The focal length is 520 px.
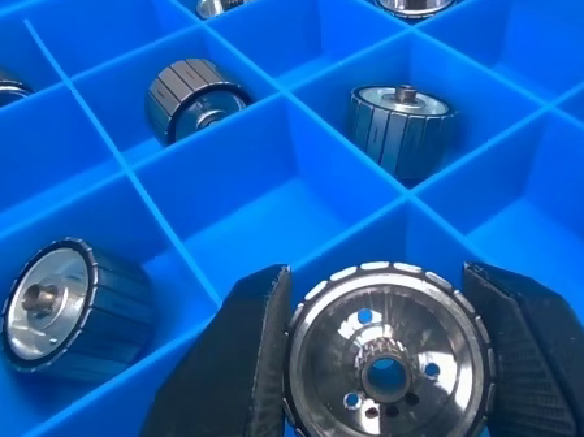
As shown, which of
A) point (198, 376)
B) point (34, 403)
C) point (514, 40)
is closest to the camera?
point (198, 376)

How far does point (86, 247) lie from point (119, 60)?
80 mm

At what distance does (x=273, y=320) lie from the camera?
0.082 m

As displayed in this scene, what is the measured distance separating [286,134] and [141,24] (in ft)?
0.335

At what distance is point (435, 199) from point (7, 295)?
121 mm

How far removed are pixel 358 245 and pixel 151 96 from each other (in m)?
0.101

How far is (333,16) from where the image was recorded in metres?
0.204

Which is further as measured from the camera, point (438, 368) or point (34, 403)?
point (34, 403)

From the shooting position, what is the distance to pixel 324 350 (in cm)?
8.3

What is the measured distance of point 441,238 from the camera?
0.393 ft

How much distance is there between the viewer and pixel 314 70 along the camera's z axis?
8.52 inches

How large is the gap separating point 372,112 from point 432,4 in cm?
8.2

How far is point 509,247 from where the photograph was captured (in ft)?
0.480

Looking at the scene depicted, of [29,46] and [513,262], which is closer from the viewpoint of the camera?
[513,262]

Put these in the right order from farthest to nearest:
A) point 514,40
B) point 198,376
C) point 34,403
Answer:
point 514,40
point 34,403
point 198,376

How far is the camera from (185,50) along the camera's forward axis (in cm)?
19.3

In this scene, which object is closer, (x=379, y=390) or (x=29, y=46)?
(x=379, y=390)

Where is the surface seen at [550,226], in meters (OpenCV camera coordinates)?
(0.079, 0.003, 0.149)

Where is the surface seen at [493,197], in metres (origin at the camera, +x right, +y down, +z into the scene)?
(0.061, -0.006, 0.151)

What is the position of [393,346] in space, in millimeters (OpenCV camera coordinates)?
(16, 21, 79)

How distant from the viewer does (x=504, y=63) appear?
20.2 cm

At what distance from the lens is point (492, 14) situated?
0.189 metres
